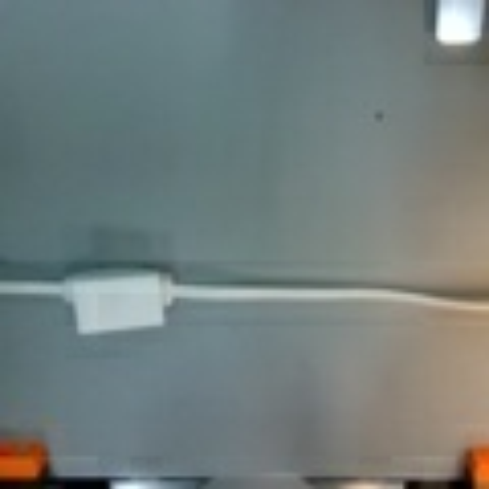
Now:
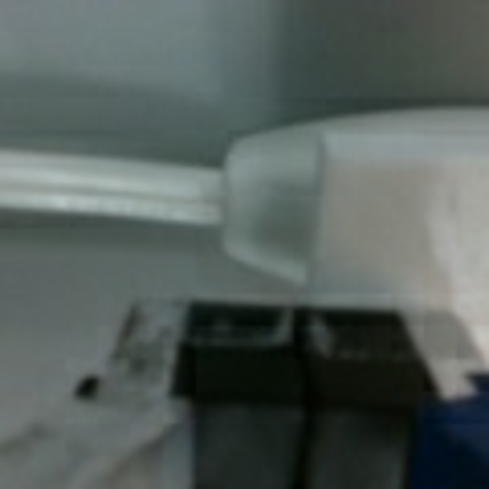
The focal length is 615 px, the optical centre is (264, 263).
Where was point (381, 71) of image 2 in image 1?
[100, 259]
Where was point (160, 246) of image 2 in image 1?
[55, 302]
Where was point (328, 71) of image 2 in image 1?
[88, 260]
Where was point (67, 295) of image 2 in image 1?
[32, 316]
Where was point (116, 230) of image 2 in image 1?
[44, 298]
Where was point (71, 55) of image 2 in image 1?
[31, 260]
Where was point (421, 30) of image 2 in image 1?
[107, 251]
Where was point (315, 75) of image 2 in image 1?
[86, 261]
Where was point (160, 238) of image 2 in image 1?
[55, 300]
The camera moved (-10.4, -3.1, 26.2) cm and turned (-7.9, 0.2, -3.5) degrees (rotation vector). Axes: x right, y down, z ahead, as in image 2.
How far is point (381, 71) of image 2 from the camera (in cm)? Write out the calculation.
In image 1: (100, 259)
Lens distortion: small
Corrected for the turn = (100, 259) rotated by (7.9, -0.2, 3.5) degrees = (99, 163)
Parallax in x = 99 − 381 = -282 px
Pixels from centre = 99 − 264 = -165 px
Depth = (focal length × move right − pixels from centre × move ahead) / parallax = (615 × (-10.4) − (-165) × 26.2) / (-282) = (-6396 − (-4323)) / (-282) = -2073 / (-282) = 7.4 cm
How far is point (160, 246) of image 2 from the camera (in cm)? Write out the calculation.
In image 1: (55, 302)
Lens distortion: small
Corrected for the turn = (55, 302) rotated by (7.9, -0.2, 3.5) degrees = (53, 204)
Parallax in x = 53 − 160 = -107 px
Pixels from centre = 53 − 264 = -211 px
Depth = (focal length × move right − pixels from centre × move ahead) / parallax = (615 × (-10.4) − (-211) × 26.2) / (-107) = (-6396 − (-5528.2)) / (-107) = -867.8 / (-107) = 8.1 cm
